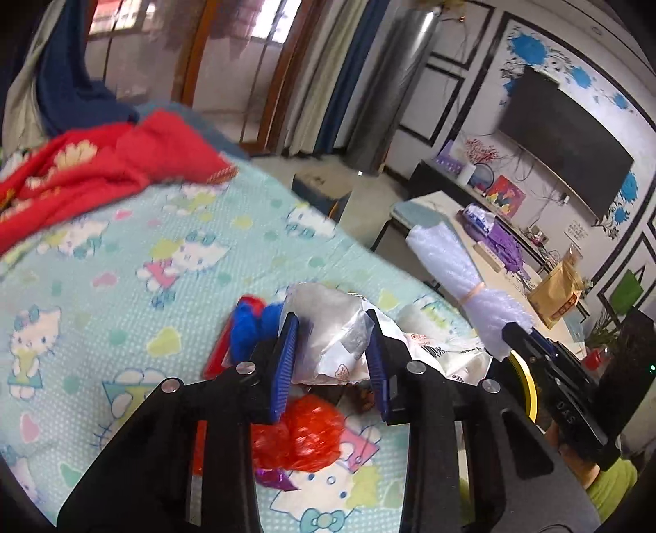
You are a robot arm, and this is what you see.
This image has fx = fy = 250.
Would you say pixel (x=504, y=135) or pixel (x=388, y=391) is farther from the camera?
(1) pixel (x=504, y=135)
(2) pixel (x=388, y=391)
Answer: (1) pixel (x=504, y=135)
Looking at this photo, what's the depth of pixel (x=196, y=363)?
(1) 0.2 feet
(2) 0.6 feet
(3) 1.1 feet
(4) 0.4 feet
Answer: (2) 0.6 feet
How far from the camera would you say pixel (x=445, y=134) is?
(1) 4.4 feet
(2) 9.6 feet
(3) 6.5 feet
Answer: (3) 6.5 feet
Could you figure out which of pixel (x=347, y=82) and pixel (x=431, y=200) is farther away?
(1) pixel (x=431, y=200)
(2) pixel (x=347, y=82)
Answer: (2) pixel (x=347, y=82)
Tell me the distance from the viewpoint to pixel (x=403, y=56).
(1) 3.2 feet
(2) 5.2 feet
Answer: (2) 5.2 feet
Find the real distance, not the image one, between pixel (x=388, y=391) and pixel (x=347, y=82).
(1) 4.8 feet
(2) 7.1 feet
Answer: (2) 7.1 feet
